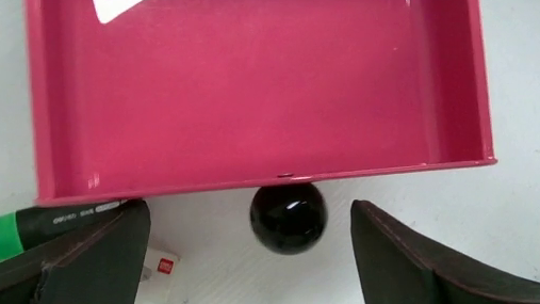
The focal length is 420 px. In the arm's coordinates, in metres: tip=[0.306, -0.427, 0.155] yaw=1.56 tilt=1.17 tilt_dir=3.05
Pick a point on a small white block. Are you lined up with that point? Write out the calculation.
Small white block: pixel (161, 274)
Where the gripper would land if lowered straight down: (217, 242)
Offset right in the image: about -0.036 m
Offset up in the image: about -0.020 m
Image right, in the arm's axes = (cos(yaw), sin(yaw)) = (cos(1.56), sin(1.56)) = (0.011, 1.000)
Image up, in the arm's axes = (-sin(yaw), cos(yaw)) = (-1.000, 0.011)
Move = offset right * image right + offset up * image up = -0.036 * (0.011, 1.000) + (-0.020) * (-1.000, 0.011) = (0.020, -0.036) m
New position = tip + move = (0.306, -0.427) + (0.020, -0.036) = (0.326, -0.463) m
Length of the move = sqrt(0.020^2 + (-0.036)^2) = 0.041 m
Lined up (within 0.02 m)? 0.041 >= 0.02, so no
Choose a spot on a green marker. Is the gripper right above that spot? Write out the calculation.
Green marker: pixel (17, 229)
Where the gripper would land if lowered straight down: (217, 242)
Offset right in the image: about -0.119 m
Offset up in the image: about 0.005 m
Image right, in the arm's axes = (cos(yaw), sin(yaw)) = (cos(1.56), sin(1.56)) = (0.011, 1.000)
Image up, in the arm's axes = (-sin(yaw), cos(yaw)) = (-1.000, 0.011)
Move = offset right * image right + offset up * image up = -0.119 * (0.011, 1.000) + 0.005 * (-1.000, 0.011) = (-0.006, -0.119) m
New position = tip + move = (0.306, -0.427) + (-0.006, -0.119) = (0.300, -0.546) m
Length of the move = sqrt((-0.006)^2 + (-0.119)^2) = 0.119 m
Lined up (within 0.02 m)? 0.119 >= 0.02, so no
